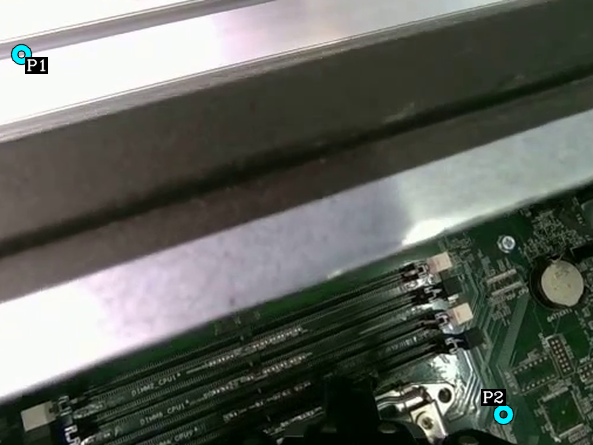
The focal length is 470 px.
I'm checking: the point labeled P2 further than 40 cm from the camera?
no
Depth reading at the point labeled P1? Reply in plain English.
By my estimate, the point labeled P1 is 21.9 cm from the camera.
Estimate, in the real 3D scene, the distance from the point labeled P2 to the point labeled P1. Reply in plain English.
Measured point to point, the point labeled P2 and the point labeled P1 are 26.5 cm apart.
